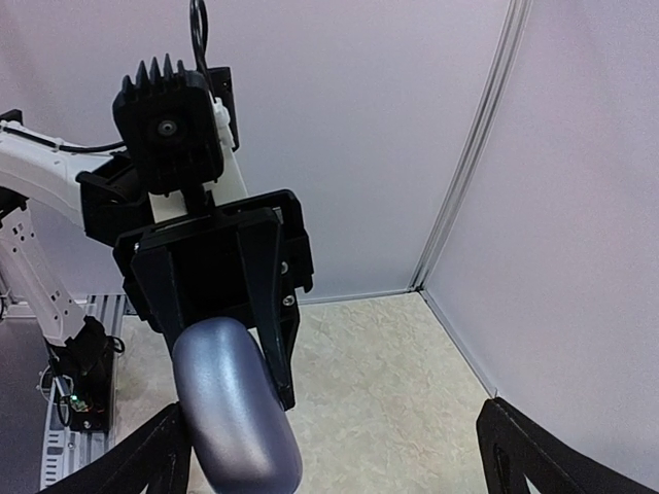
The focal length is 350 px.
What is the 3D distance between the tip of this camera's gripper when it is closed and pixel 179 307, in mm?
75

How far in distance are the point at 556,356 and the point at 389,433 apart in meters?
0.338

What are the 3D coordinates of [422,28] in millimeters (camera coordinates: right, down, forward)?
(164, -389, 532)

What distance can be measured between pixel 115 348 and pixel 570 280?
32.51 inches

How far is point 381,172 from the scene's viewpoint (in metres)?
0.695

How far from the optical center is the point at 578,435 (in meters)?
0.464

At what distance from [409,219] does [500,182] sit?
0.753ft

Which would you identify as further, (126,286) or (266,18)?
(266,18)

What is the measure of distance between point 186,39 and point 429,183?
22.30 inches

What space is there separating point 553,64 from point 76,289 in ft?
3.495

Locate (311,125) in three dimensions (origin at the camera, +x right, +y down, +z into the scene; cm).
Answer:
(-3.4, -21.0, 58.8)

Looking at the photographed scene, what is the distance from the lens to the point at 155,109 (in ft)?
0.347

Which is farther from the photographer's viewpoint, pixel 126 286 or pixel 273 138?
pixel 273 138

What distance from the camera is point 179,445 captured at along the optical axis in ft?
0.276

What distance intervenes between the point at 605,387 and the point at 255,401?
0.621 meters

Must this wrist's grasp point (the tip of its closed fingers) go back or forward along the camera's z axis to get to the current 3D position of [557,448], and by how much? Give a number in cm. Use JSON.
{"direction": "back", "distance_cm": 3.4}

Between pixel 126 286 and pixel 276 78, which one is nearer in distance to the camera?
pixel 126 286

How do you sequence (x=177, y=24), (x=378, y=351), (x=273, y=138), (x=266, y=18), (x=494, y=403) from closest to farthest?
1. (x=494, y=403)
2. (x=177, y=24)
3. (x=266, y=18)
4. (x=273, y=138)
5. (x=378, y=351)

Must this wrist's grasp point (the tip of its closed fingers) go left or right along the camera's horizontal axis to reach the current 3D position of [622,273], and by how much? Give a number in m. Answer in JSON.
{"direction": "right", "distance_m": 0.458}

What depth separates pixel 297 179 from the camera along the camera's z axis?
2.116 feet

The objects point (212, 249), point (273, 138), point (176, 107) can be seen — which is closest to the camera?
point (176, 107)

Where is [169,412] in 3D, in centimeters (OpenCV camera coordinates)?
(-4.6, 4.7, 8.4)

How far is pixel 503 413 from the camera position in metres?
0.080

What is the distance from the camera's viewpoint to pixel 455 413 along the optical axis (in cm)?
59.4

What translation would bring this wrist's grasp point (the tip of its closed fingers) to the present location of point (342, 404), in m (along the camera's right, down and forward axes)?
(0.019, 0.228, 0.484)

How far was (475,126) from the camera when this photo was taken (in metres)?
0.689

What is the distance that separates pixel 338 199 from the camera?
2.299 feet
